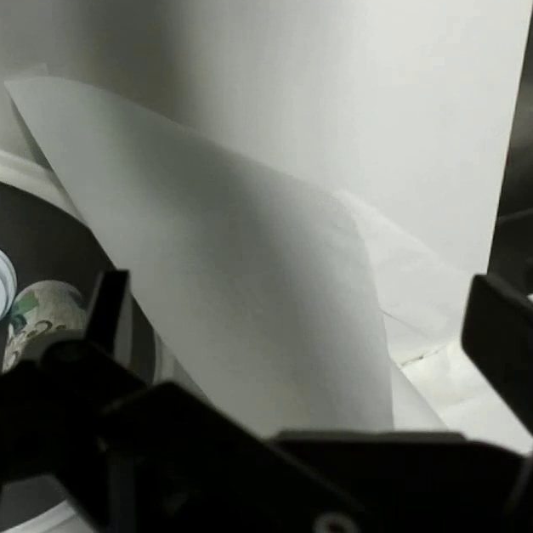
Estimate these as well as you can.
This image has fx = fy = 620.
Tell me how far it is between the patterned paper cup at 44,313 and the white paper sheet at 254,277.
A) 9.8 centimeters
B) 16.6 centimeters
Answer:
B
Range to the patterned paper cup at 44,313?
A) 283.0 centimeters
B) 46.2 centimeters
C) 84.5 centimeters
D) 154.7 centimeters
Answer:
B
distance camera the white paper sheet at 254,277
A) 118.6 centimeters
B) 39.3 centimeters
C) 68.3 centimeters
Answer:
B
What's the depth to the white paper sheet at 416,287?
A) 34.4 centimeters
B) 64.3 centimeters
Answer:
B
